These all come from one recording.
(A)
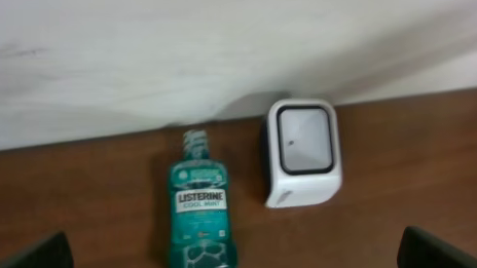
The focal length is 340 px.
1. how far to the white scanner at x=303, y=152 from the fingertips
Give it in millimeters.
My estimate: 325 millimetres.
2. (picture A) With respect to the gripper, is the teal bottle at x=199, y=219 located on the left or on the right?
From what I can see, left.
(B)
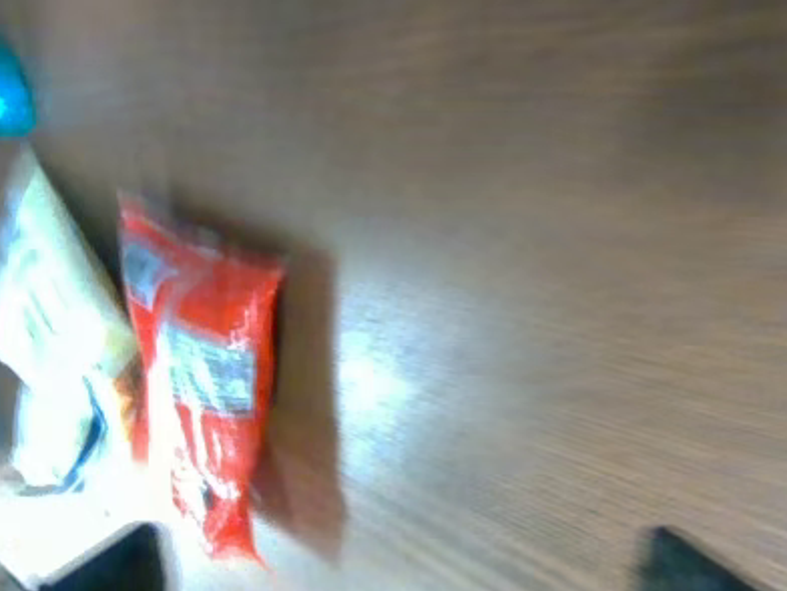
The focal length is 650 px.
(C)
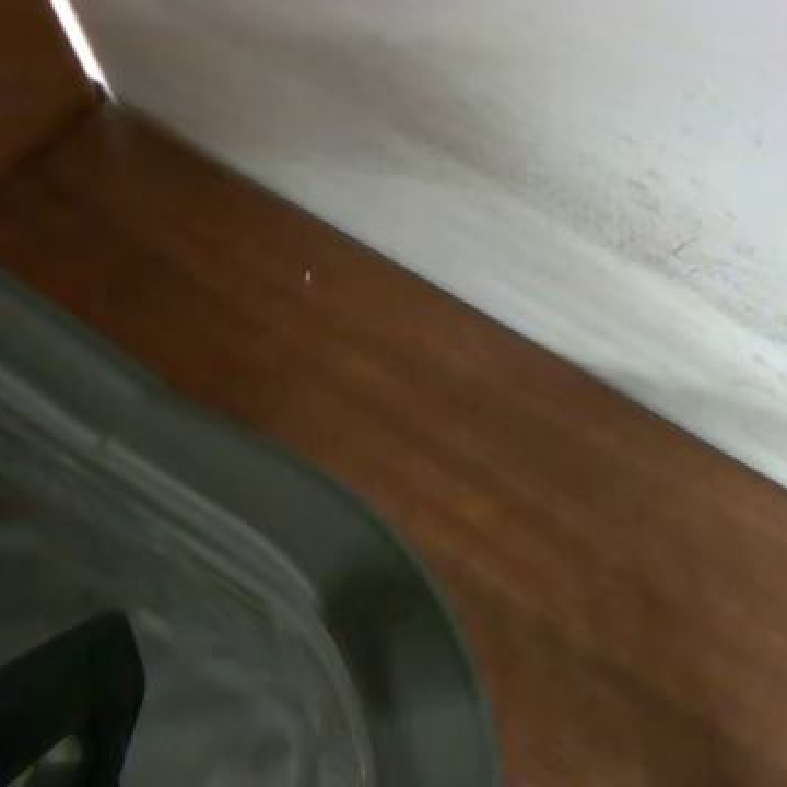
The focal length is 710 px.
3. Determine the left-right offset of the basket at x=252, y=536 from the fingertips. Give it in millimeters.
My estimate is 44 millimetres to the left.
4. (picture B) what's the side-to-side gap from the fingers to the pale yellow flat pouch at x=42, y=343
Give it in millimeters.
Looks like 204 millimetres to the left.
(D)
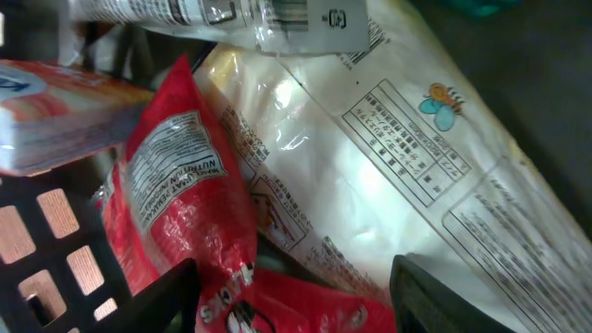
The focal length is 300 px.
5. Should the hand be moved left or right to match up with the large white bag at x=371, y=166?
Right for the large white bag at x=371, y=166.
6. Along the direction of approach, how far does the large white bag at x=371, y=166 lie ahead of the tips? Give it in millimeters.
About 21 millimetres, forward only.
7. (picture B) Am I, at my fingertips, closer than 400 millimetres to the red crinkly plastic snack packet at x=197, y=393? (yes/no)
Yes.
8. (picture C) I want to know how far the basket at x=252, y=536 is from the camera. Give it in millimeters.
131 millimetres from the camera.
